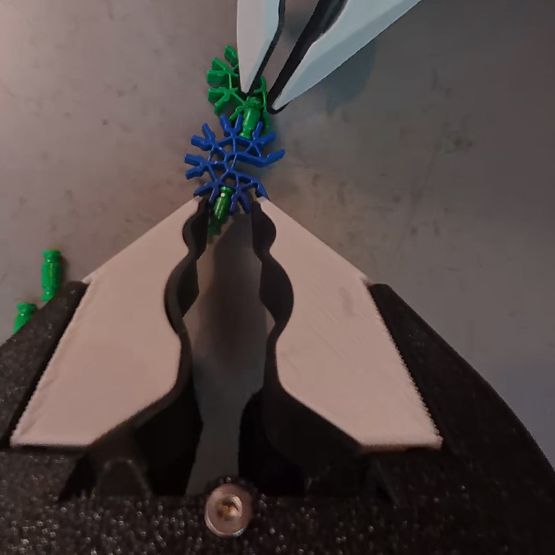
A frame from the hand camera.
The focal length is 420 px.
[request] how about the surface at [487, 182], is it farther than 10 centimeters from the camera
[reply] Yep.
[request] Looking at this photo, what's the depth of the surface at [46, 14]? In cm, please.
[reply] 14.8
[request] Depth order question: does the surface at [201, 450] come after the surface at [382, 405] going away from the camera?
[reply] Yep.
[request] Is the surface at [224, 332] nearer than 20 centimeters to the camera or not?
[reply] Yep.
